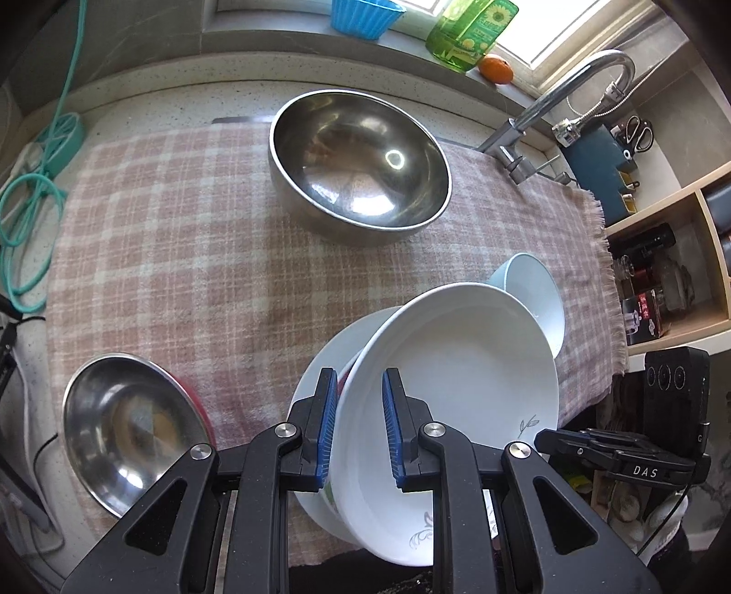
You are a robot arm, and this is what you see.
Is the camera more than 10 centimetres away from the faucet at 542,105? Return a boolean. True
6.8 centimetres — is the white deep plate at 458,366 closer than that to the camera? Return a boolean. False
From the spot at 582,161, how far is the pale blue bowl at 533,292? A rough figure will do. About 56 centimetres apart.
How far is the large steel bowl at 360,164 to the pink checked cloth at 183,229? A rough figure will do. I'd say 16 centimetres.
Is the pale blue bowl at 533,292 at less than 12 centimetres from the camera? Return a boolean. False
